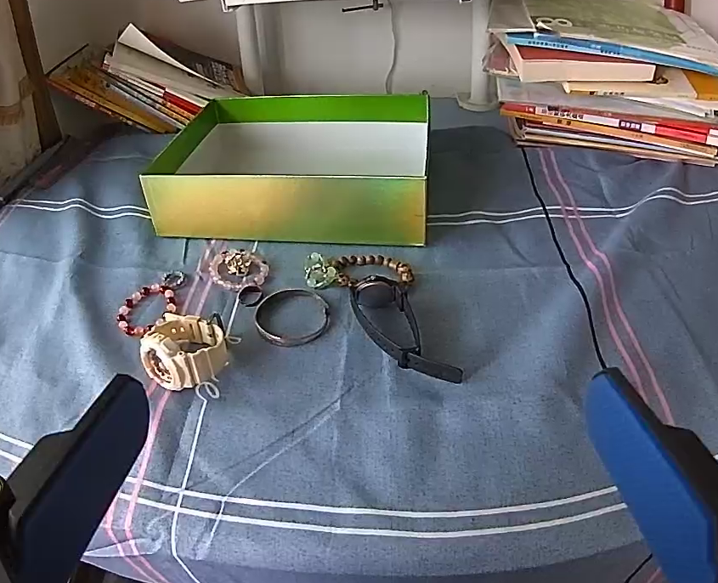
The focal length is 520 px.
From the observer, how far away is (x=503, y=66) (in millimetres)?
588

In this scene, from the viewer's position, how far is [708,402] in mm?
313

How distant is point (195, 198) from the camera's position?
0.47 m

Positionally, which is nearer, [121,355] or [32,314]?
[121,355]

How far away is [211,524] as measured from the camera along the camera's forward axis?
284 mm

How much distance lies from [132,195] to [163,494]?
0.40 meters

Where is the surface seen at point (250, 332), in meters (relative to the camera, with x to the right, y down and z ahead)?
(-0.086, 0.033, 0.408)

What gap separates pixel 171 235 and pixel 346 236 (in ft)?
0.60

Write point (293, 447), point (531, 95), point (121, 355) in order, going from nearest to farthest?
point (293, 447) < point (121, 355) < point (531, 95)

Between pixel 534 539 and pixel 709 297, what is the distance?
0.28m

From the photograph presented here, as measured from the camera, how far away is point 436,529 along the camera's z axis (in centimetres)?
27.7

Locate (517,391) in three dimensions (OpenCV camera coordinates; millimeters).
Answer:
(109, 71, 348)

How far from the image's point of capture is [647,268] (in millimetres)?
429

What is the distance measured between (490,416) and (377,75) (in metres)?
0.63

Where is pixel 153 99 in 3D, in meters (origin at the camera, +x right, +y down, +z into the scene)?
(-0.300, -0.269, 0.677)

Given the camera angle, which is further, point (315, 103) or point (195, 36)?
point (195, 36)

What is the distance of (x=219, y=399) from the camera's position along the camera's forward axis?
14.11 inches

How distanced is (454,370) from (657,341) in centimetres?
17.1

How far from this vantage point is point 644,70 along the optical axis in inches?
19.76

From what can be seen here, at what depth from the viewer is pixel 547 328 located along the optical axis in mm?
389

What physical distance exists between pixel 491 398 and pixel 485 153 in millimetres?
360

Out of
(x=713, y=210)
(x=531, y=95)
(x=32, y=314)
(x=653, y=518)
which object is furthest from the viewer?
(x=531, y=95)

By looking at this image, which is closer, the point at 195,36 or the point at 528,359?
the point at 528,359
